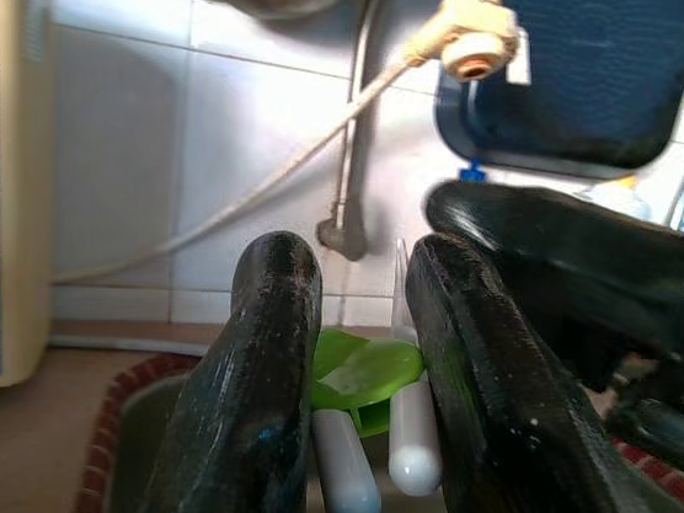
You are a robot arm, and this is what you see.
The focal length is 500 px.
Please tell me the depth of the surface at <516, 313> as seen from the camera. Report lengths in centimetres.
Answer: Looks like 7.3 cm.
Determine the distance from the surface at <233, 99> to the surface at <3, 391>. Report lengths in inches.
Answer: They're about 12.8 in apart.
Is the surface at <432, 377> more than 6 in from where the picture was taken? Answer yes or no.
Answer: no
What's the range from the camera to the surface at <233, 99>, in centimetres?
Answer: It's roughly 49.2 cm from the lens.
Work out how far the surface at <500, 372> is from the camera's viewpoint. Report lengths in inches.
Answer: Estimated at 2.5 in.
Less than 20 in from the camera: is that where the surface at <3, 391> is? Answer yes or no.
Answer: yes
